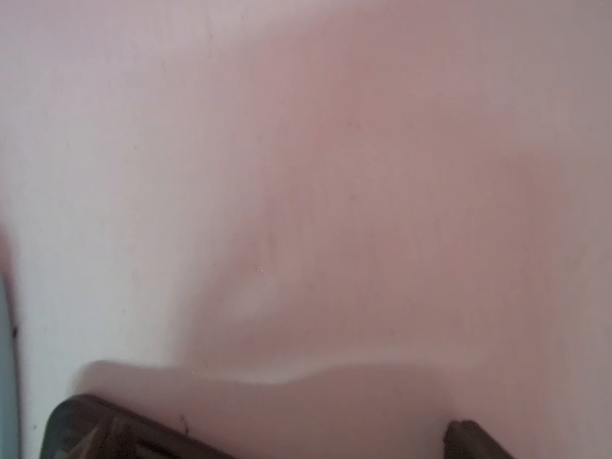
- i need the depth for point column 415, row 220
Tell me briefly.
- Roughly 11 cm from the viewpoint.
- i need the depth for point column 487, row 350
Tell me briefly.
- Roughly 10 cm from the viewpoint.
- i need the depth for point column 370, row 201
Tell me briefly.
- Roughly 11 cm from the viewpoint.
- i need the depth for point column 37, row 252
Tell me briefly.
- Roughly 13 cm from the viewpoint.
